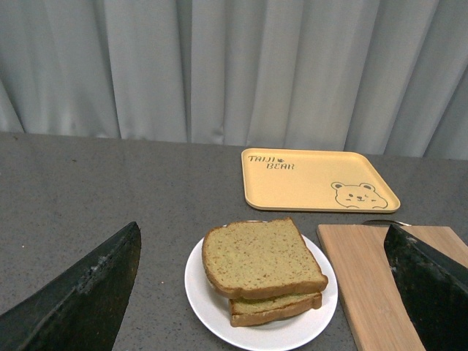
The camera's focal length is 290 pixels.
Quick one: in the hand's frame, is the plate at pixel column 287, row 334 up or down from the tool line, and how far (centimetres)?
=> 24.4 down
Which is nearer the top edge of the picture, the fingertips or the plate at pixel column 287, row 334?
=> the fingertips
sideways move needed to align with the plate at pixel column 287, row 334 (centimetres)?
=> 4.9 right
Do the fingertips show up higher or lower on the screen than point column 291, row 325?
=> higher
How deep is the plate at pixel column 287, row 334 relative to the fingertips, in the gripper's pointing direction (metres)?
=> 0.115
